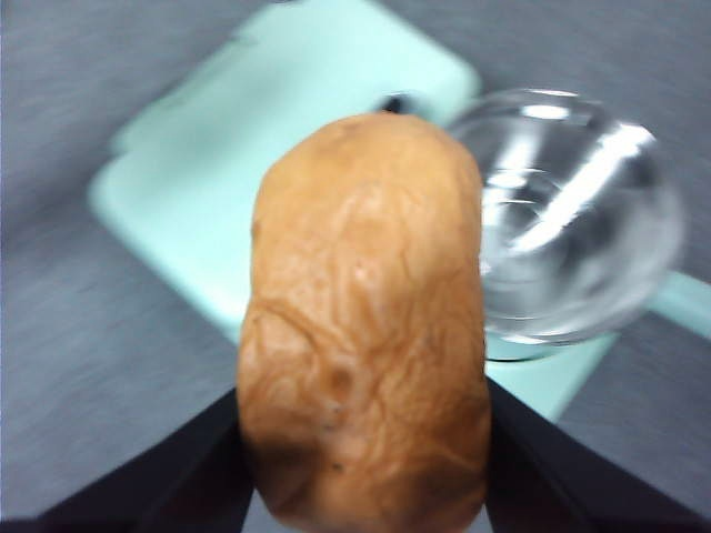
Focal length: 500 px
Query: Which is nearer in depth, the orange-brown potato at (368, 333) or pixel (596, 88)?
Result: The orange-brown potato at (368, 333).
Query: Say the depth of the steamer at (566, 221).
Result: 13.4in.
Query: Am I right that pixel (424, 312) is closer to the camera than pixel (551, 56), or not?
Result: Yes.
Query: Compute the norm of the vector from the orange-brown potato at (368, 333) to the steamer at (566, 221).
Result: 11.7in.
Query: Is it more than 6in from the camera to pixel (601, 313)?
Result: Yes.
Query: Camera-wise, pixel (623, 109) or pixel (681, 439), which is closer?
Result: Pixel (681, 439).
